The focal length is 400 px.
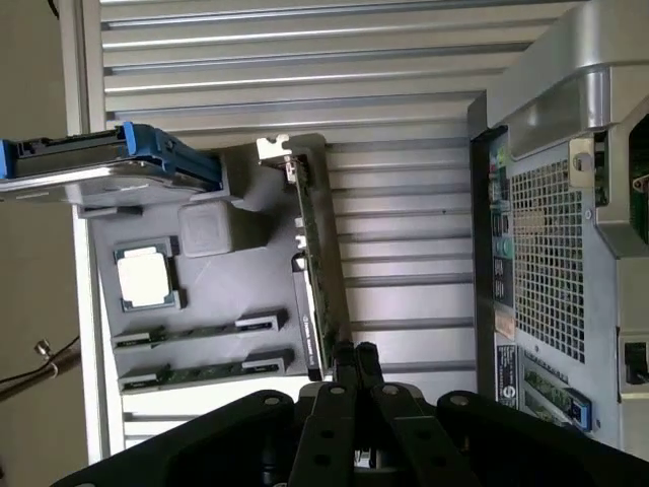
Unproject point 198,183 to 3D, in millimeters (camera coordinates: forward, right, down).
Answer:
(285, -90, -46)

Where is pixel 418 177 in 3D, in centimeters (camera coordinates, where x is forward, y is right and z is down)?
(34.6, 8.2, -6.2)

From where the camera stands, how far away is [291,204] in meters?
0.341

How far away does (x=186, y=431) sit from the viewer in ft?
0.287

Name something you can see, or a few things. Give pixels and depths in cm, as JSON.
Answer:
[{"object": "ram", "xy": [203, 333], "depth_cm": 34.4}]

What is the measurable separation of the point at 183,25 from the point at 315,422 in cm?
37.6

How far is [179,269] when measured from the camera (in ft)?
1.143

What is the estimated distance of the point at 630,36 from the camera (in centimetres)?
18.0

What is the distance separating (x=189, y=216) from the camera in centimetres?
20.9

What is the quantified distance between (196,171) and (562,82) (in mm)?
221

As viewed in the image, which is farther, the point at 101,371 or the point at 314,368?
the point at 101,371

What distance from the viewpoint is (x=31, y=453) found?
1.267m

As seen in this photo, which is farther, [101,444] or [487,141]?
[101,444]

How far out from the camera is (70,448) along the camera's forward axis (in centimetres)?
125.6

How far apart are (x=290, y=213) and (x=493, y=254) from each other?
0.173 meters

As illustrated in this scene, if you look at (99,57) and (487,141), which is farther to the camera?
(99,57)

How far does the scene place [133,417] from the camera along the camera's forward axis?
37.1 cm

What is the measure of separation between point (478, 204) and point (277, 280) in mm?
180
